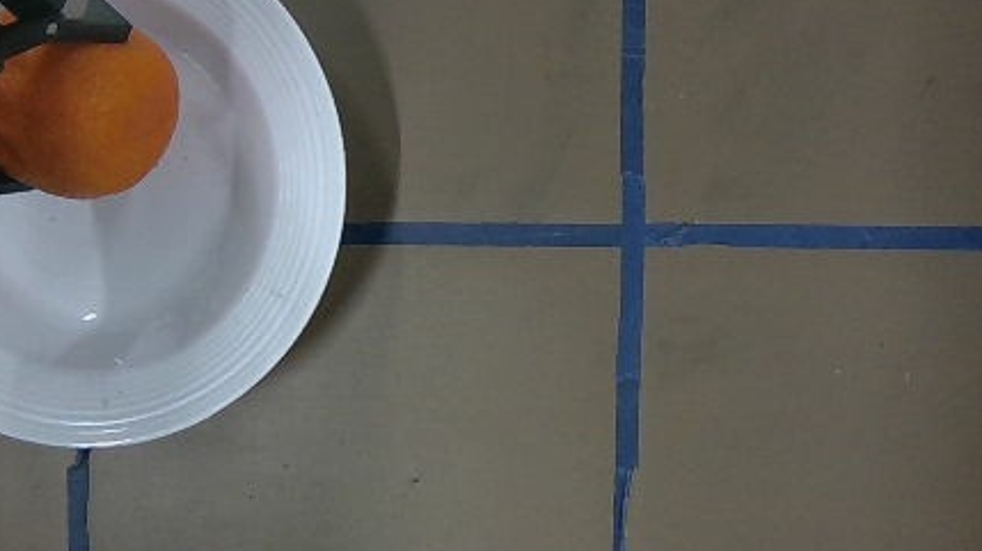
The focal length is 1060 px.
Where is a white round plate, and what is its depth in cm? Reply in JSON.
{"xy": [69, 323], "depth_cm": 45.9}
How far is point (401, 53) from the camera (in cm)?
45.8
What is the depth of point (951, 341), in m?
0.454
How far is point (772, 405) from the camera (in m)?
0.460
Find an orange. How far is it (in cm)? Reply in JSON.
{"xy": [74, 120], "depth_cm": 37.7}
